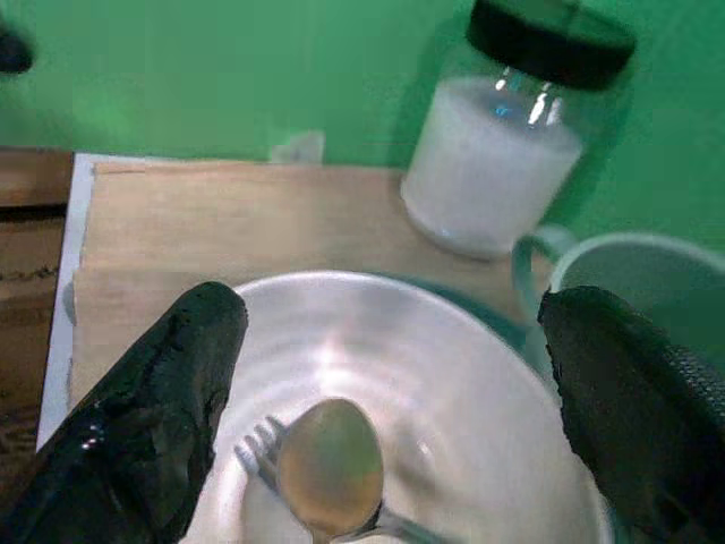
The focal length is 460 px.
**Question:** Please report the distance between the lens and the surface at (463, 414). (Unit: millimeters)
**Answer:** 172

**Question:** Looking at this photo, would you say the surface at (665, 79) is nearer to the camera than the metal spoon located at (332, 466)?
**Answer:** nope

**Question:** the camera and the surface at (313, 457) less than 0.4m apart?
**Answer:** yep

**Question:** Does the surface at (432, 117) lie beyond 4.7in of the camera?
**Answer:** yep

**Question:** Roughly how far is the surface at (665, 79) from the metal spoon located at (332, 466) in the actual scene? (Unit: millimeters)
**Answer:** 267

